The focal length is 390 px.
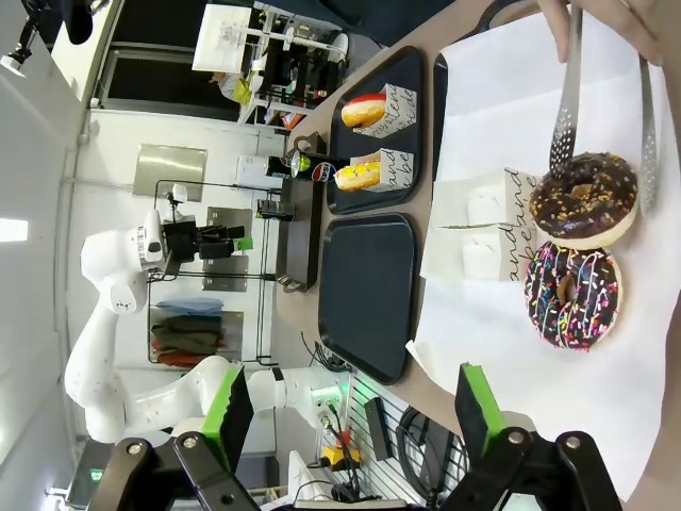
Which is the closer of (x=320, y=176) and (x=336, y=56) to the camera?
(x=320, y=176)

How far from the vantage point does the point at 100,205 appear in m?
3.264

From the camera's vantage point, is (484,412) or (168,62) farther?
(168,62)

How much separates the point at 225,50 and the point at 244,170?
1719 millimetres

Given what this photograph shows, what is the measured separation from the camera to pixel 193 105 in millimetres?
3548

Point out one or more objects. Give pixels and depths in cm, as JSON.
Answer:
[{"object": "chocolate donut", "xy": [582, 200], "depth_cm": 23.7}, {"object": "sprinkled donut", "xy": [574, 295], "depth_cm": 27.1}]

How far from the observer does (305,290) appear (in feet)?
3.030

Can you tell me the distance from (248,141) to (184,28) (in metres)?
1.528

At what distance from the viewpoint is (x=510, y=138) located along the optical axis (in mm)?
371

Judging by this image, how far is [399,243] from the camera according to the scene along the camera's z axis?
579 mm

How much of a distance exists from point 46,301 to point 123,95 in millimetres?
2176

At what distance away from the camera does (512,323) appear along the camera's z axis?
0.365 meters

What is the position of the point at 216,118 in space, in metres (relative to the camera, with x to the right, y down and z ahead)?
(-1.290, -1.492, 3.653)

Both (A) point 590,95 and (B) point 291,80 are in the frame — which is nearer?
(A) point 590,95

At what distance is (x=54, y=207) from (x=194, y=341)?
194.7cm

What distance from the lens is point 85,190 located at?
3.187m

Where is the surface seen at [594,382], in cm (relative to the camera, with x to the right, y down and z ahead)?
(21.6, 10.2, 26.9)

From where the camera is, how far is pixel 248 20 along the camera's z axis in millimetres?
2038
